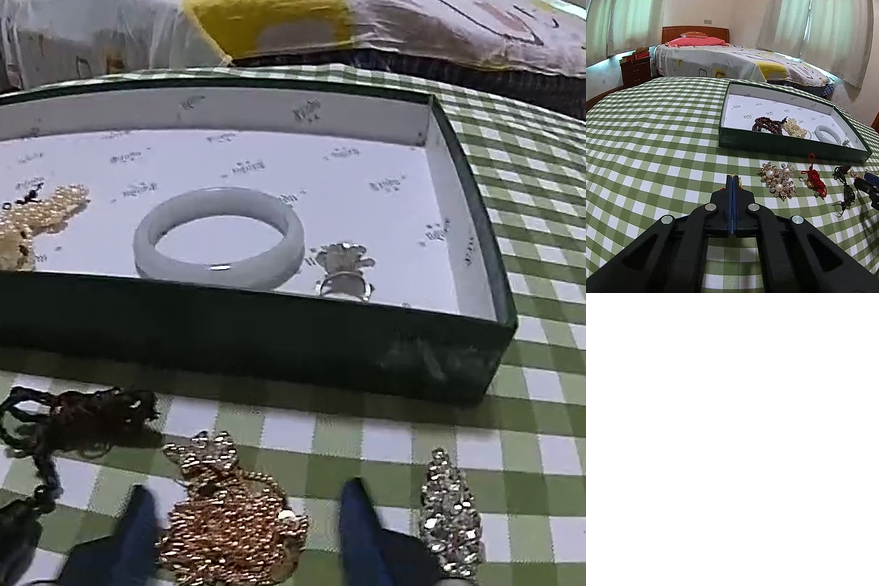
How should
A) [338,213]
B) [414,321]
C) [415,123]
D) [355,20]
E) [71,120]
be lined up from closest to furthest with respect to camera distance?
[414,321] < [338,213] < [415,123] < [71,120] < [355,20]

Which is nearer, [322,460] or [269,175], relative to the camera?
[322,460]

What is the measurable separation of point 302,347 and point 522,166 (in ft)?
0.81

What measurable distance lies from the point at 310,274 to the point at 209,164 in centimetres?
11.2

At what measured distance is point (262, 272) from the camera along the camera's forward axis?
0.19 meters

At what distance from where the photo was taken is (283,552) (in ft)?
0.36

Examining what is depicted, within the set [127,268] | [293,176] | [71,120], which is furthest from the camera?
[71,120]

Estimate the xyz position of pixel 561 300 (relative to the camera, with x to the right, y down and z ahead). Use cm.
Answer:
(11.7, -0.1, 19.8)

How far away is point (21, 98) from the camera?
31.5 centimetres

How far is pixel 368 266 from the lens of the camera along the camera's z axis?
0.663 ft

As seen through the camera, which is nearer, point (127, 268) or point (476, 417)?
point (476, 417)

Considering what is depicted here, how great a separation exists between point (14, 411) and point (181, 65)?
49.0 centimetres

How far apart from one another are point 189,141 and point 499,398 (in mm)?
236

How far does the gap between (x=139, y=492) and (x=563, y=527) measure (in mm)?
117

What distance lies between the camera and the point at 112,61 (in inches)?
26.84

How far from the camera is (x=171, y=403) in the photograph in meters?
0.15

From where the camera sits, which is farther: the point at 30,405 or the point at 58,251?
the point at 58,251

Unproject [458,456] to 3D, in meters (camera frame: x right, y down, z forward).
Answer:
(0.049, 0.046, 0.137)

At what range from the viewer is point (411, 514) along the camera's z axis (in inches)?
4.81

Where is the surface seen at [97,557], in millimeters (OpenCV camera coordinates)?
(-36, 48, 78)

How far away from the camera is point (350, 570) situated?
3.91 inches

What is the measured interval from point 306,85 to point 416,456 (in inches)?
9.43

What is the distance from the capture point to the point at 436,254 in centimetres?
21.3
